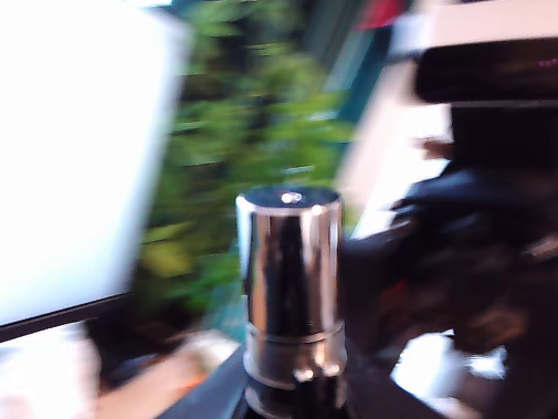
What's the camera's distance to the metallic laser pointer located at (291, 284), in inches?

3.1

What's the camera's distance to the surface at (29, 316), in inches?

17.1

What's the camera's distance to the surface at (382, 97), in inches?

65.5

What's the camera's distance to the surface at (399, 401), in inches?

3.4

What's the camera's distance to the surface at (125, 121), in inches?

17.6

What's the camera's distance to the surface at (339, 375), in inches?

3.5

